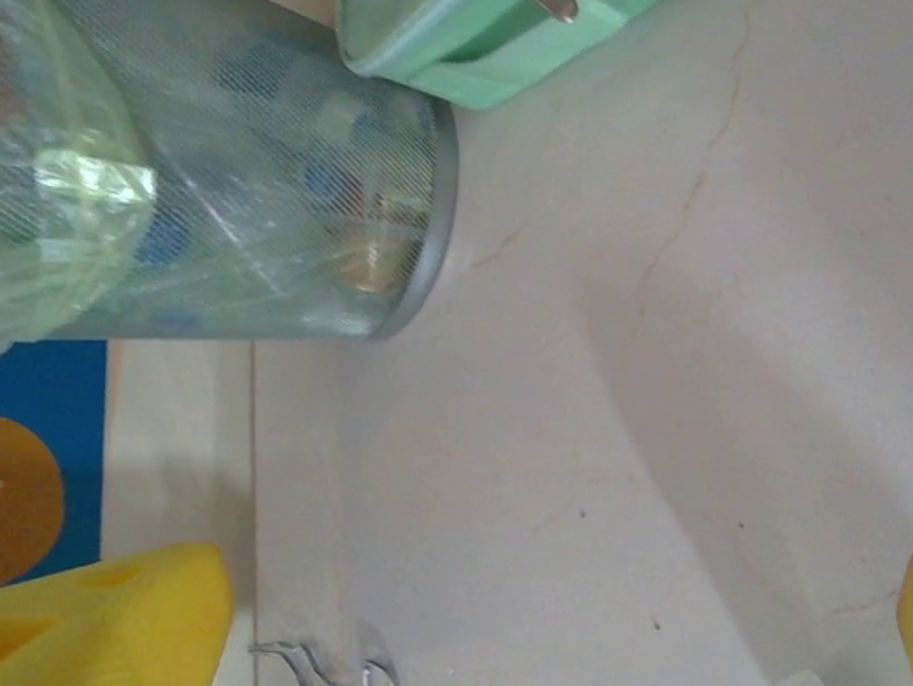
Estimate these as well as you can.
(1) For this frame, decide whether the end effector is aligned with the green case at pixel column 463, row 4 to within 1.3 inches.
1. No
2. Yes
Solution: 1
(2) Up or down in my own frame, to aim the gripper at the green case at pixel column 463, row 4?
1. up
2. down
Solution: 1
